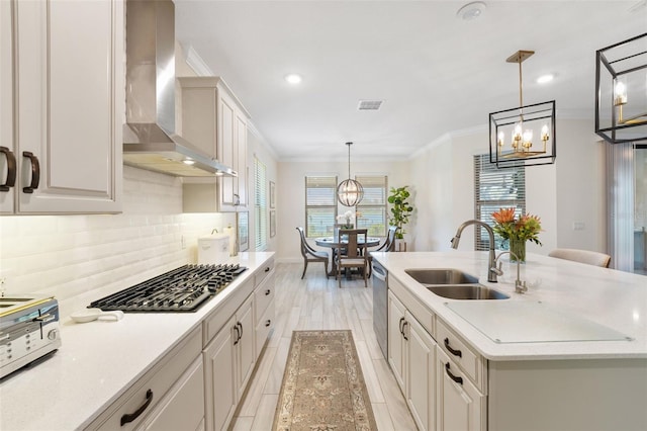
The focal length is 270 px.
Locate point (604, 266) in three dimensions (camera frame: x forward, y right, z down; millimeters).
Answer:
(2330, 2381, 433)

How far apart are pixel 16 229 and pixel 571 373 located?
2127 millimetres

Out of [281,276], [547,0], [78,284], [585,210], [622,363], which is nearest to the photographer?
[622,363]

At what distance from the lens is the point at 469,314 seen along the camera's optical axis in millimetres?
1232

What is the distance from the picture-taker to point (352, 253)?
5.19m

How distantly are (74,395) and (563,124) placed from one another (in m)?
6.07

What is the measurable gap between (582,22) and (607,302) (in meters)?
2.24

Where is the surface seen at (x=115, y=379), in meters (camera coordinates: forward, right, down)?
(0.79, -0.60, 0.47)

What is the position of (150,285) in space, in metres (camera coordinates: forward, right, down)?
(1.71, -1.08, 0.44)

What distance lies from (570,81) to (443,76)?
1.59 meters

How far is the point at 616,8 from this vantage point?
2.05m

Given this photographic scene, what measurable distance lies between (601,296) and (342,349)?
2.05m

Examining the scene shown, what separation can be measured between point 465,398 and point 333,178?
261 inches

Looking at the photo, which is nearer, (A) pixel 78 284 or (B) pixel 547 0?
(A) pixel 78 284

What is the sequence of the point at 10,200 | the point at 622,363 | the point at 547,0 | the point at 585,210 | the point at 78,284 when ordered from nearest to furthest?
the point at 10,200
the point at 622,363
the point at 78,284
the point at 547,0
the point at 585,210

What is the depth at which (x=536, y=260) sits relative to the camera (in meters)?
2.46

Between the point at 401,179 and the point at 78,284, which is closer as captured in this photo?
the point at 78,284

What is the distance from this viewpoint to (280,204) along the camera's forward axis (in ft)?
24.3

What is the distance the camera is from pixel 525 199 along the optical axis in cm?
470

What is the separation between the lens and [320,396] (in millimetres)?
2080

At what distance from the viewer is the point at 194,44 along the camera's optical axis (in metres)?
2.40

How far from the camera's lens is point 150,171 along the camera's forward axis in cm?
195

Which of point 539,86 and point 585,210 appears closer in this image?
point 539,86
